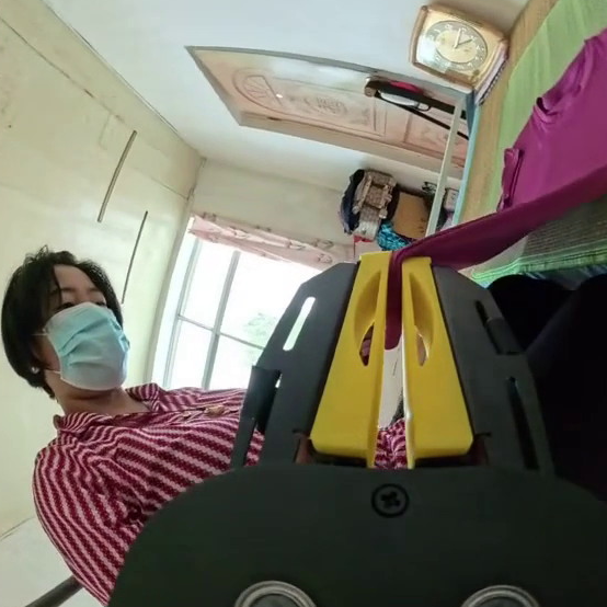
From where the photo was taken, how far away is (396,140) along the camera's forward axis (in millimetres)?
2143

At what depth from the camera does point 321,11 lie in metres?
1.02

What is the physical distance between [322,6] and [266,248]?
8.999 feet

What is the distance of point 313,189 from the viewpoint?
3.50 m

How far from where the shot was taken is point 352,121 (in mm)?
2042

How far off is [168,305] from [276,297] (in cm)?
151.2

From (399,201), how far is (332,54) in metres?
1.59

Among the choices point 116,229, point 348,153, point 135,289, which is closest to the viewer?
point 348,153

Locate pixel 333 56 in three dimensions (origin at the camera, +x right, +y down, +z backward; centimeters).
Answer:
(8.0, -131.9, -133.0)

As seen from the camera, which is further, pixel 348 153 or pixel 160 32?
pixel 348 153

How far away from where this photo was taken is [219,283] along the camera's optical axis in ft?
13.36

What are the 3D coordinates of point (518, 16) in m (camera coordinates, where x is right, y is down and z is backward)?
(0.719, -1.064, -0.608)

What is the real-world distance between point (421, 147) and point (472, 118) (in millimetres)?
1023

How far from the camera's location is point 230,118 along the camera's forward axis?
8.195 ft

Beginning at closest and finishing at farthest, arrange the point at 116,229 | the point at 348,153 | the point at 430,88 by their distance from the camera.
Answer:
the point at 430,88, the point at 348,153, the point at 116,229

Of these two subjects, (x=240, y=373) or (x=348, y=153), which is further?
(x=240, y=373)

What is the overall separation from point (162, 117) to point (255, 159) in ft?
3.83

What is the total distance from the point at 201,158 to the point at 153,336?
240.8 centimetres

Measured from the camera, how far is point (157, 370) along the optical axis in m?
4.18

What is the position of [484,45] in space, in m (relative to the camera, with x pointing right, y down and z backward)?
(0.662, -1.040, -0.795)

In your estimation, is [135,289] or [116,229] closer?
[116,229]

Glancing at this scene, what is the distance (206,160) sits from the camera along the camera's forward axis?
12.437 feet

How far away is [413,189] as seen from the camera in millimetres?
2707
